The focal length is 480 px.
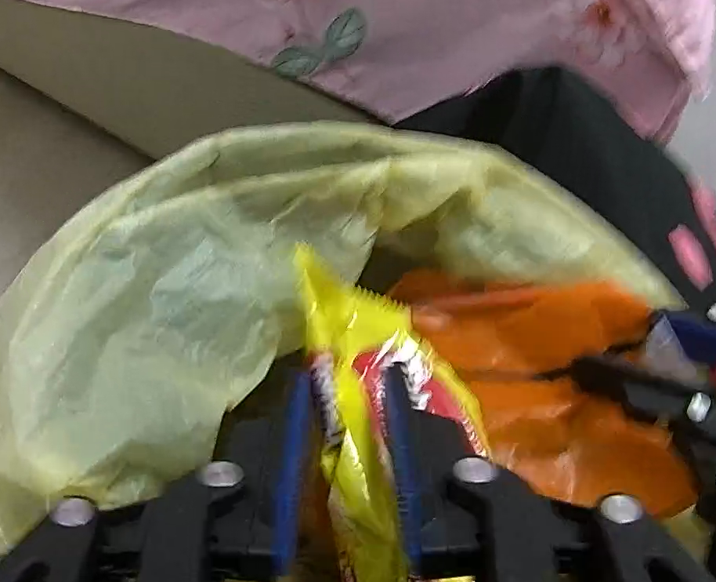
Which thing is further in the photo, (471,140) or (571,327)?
(471,140)

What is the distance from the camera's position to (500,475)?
3.06 inches

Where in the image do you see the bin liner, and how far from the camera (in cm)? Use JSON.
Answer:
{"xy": [158, 316], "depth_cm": 11.3}

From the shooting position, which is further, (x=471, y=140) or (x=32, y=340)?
(x=471, y=140)

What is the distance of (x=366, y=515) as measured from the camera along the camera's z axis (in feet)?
0.324

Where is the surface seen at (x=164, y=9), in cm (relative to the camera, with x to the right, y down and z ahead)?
(-23.7, -34.5, 48.6)

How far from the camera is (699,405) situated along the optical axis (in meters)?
0.117

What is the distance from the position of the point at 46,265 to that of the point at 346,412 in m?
0.081

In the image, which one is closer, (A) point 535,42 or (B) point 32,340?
(B) point 32,340

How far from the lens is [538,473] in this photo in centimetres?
15.8

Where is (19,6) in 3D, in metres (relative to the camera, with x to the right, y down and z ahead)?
(-0.537, -0.447, 0.522)

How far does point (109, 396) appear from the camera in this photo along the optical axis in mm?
94

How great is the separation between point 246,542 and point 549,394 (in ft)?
0.439

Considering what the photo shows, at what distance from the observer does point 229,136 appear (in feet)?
0.493

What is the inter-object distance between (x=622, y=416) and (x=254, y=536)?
0.144m

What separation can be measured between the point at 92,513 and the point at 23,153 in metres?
0.812

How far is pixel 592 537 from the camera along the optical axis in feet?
0.217

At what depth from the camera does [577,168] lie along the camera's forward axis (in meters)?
0.272
